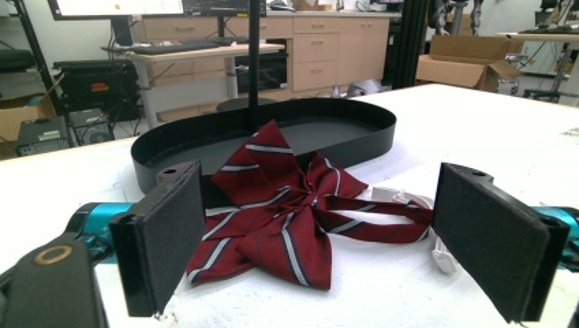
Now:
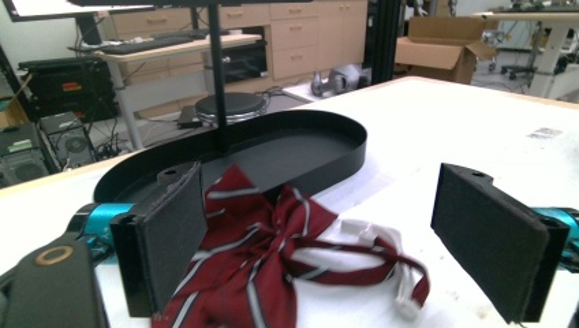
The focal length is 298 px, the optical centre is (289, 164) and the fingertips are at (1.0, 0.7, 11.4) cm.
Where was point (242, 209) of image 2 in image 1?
[274, 170]
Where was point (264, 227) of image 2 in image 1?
[295, 188]
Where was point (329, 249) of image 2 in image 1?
[362, 210]
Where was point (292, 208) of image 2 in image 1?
[324, 173]
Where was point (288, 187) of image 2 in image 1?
[319, 156]
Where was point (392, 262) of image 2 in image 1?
[425, 224]
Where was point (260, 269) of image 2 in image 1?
[293, 220]
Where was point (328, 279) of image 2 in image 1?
[362, 232]
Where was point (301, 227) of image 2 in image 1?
[332, 189]
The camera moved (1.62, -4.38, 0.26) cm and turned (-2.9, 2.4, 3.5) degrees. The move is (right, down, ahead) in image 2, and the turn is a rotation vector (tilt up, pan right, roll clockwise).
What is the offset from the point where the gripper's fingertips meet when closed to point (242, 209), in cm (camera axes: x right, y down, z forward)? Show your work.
Match in image 1: (274, 170)
Lens distortion: small
Without the rotation = (274, 170) rotated by (2.9, -2.4, -3.5) degrees = (261, 156)
Disparity in y = 156 - 209 = -53 px
Pixels from centre = 156 - 164 = -8 px
Depth = (focal length * move down - pixels from centre * move ahead) / disparity = (298 * (-4.38) - (-8) * 0.26) / (-53) = (-1305.24 - (-2.08)) / (-53) = -1303.16 / (-53) = 24.6 cm
Right of the camera = (x - centre x) * depth / focal length = (242 - 289) * 24.6 / 298 = -3.9 cm
Down from the camera = (y - centre y) * depth / focal length = (209 - 164) * 24.6 / 298 = 3.7 cm
From the fingertips = (right, down, depth) - fingertips = (-3.9, 3.7, 24.6) - (1.0, 0.7, 11.4) = (-4.9, 3.0, 13.2) cm
If I closed now, would that point be between the fingertips? no
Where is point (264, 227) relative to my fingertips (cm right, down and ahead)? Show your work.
Match in image 1: (295, 188)
Lens distortion: small
Without the rotation = (295, 188) rotated by (2.9, -2.4, -3.5) degrees = (284, 173)
Disparity in y = 173 - 227 = -54 px
Pixels from centre = 173 - 164 = 9 px
Depth = (focal length * move down - pixels from centre * move ahead) / disparity = (298 * (-4.38) - 9 * 0.26) / (-54) = (-1305.24 - 2.34) / (-54) = -1307.58 / (-54) = 24.2 cm
Right of the camera = (x - centre x) * depth / focal length = (264 - 289) * 24.2 / 298 = -2.0 cm
Down from the camera = (y - centre y) * depth / focal length = (227 - 164) * 24.2 / 298 = 5.1 cm
From the fingertips = (right, down, depth) - fingertips = (-2.0, 5.1, 24.2) - (1.0, 0.7, 11.4) = (-3.0, 4.4, 12.8) cm
If I closed now, would that point be between the fingertips? no
